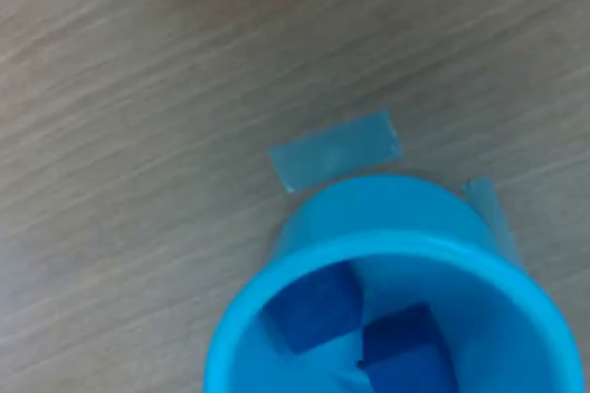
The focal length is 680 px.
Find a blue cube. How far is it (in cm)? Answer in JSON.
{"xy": [407, 365], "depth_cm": 22.5}
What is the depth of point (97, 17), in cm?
22.7
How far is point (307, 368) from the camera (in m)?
0.250
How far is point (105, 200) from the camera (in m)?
0.249
